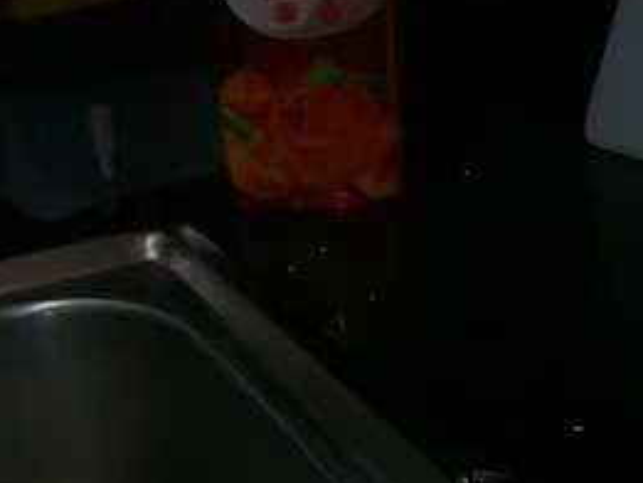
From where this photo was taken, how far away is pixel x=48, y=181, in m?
0.541 m
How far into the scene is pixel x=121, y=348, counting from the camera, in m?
0.506 m
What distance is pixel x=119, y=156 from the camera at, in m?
0.554 m
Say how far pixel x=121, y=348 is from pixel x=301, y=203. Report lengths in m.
0.118 m
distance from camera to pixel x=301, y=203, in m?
0.508 m
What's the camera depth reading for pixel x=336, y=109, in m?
0.491 m
